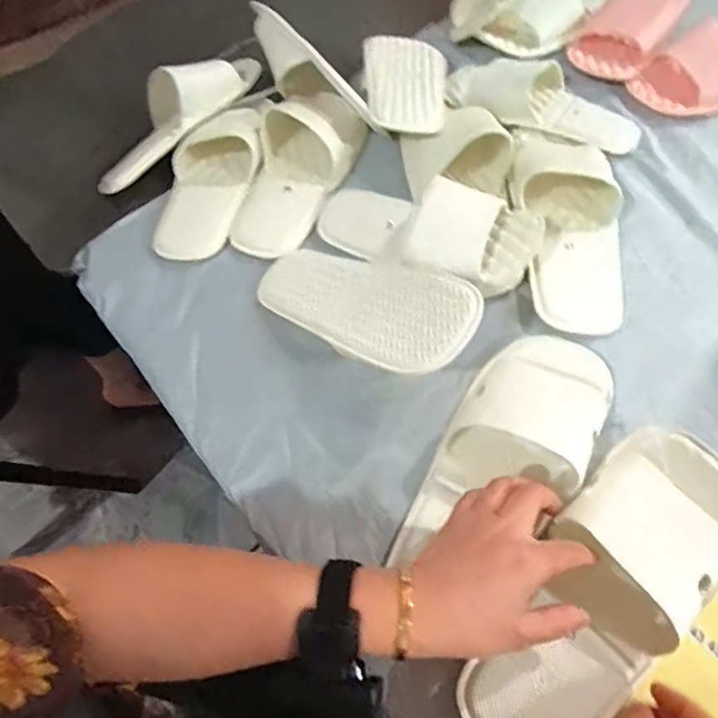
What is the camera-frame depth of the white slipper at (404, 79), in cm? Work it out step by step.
Edge pixels: (403, 37), (403, 134)
Actual span across the line of sight ~ 11.3 cm
Span in pixels = 134 - 37 = 97 px
Focal length ~ 560 px
Depth = focal length * actual span / span in pixels = 560 * 11.3 / 97 = 65.2 cm
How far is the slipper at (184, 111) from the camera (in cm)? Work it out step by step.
Edge pixels: (97, 189), (258, 61)
Actual span across the line of sight ~ 23.6 cm
Span in pixels = sqrt((258 - 97)**2 + (189 - 61)**2) = 206 px
Depth = focal length * actual span / span in pixels = 560 * 23.6 / 206 = 64.2 cm
